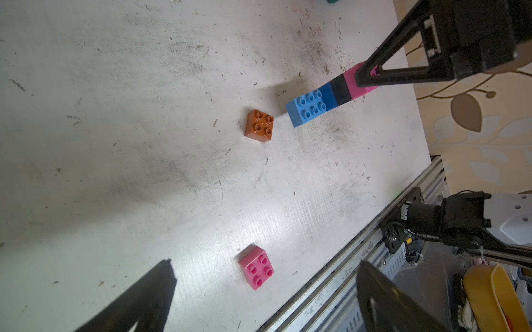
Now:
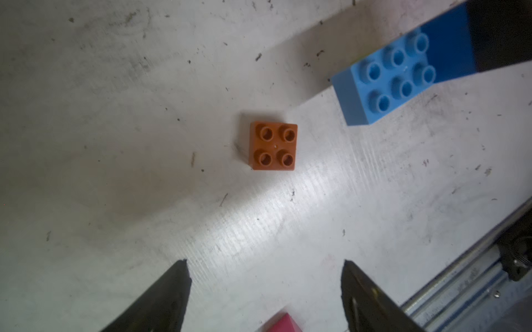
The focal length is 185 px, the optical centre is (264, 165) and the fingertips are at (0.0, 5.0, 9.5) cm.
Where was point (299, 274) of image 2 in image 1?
[267, 216]
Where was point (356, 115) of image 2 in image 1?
[297, 120]
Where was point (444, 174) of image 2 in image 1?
[346, 173]
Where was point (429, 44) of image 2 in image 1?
[321, 95]
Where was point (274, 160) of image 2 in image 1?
[262, 130]
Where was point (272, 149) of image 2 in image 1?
[261, 124]
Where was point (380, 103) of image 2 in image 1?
[306, 114]
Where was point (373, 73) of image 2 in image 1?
[302, 102]
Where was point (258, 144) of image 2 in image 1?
[254, 120]
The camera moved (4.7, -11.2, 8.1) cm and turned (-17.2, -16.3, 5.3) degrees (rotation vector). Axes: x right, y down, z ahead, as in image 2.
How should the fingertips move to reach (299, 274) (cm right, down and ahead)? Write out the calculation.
Same point in image 1: (267, 216)
Lens distortion: small
Corrected for the turn = (267, 216) rotated by (17.2, 16.3, -5.3) degrees = (323, 157)
Shift in y = 157 - 274 = -117 px
Pixels from centre = 157 - 165 = -8 px
Depth = (focal length * move down - pixels from centre * move ahead) / shift = (185 * (-11.2) - (-8) * 8.1) / (-117) = (-2072 - (-64.8)) / (-117) = -2007.2 / (-117) = 17.2 cm
Right of the camera ~ 3.2 cm
Down from the camera ~ 9.4 cm
From the fingertips = (right, down, depth) - fingertips = (3.2, 9.4, 17.2) - (0.0, 5.0, 9.5) = (3.2, 4.4, 7.7) cm
Between the fingers? no
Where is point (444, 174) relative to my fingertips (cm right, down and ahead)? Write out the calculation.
Same point in image 1: (346, 173)
Lens distortion: small
Corrected for the turn = (346, 173) rotated by (17.2, 16.3, -5.3) degrees = (424, 99)
Shift in y = 99 - 174 = -75 px
Pixels from centre = 99 - 165 = -66 px
Depth = (focal length * move down - pixels from centre * move ahead) / shift = (185 * (-11.2) - (-66) * 8.1) / (-75) = (-2072 - (-534.6)) / (-75) = -1537.4 / (-75) = 20.5 cm
Right of the camera = (x - centre x) * depth / focal length = (444 - 264) * 20.5 / 185 = 19.9 cm
Down from the camera = (y - centre y) * depth / focal length = (174 - 165) * 20.5 / 185 = 1.0 cm
From the fingertips = (right, down, depth) - fingertips = (19.9, 1.0, 20.5) - (0.0, 5.0, 9.5) = (19.9, -4.0, 11.0) cm
Between the fingers? no
